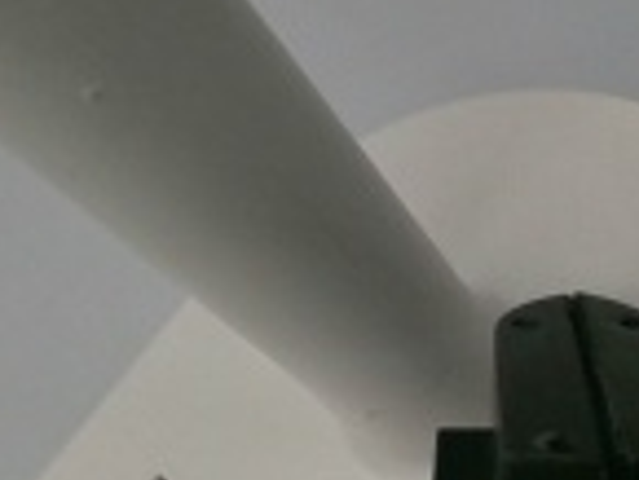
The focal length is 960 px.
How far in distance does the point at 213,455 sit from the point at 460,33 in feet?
0.357

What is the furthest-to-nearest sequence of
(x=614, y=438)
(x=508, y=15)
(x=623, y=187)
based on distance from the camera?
(x=508, y=15) → (x=623, y=187) → (x=614, y=438)

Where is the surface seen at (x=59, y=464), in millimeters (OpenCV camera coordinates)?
(-39, 35, 152)

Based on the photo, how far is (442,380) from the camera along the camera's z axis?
93 millimetres

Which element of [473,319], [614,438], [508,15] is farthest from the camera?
[508,15]

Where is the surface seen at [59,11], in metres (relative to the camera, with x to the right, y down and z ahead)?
(-0.017, -0.015, 0.068)

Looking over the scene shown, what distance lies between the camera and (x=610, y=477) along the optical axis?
70 mm

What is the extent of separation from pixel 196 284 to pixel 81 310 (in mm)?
132

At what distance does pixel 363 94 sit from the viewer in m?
0.209

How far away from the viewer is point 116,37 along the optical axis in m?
0.071

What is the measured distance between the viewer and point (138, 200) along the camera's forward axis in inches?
3.23

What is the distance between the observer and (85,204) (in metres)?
0.084

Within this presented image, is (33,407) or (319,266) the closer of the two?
(319,266)

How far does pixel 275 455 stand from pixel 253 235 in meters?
0.053

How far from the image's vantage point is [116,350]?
0.675 ft

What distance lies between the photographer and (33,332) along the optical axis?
0.731ft

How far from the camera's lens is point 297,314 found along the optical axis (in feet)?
0.314

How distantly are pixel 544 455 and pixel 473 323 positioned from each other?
0.080 ft

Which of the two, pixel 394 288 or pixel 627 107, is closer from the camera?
pixel 394 288

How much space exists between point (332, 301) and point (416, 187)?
0.172ft

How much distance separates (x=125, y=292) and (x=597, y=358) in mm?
145

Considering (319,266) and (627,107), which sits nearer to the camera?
(319,266)

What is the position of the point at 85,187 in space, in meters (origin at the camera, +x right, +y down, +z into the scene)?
(-0.018, -0.004, 0.081)
